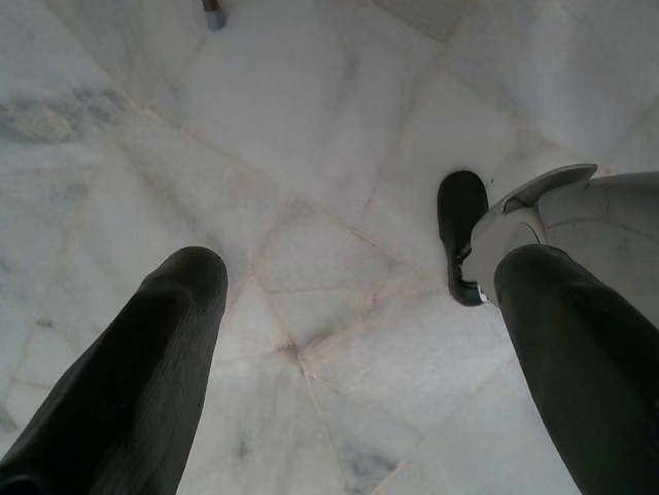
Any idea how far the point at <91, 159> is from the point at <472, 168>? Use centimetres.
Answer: 56.8
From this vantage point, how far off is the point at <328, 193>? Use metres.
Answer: 0.603
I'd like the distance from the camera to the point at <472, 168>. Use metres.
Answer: 0.575
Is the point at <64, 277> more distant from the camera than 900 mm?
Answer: no
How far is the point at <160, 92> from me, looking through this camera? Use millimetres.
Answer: 610
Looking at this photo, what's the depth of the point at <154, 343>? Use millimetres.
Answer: 66
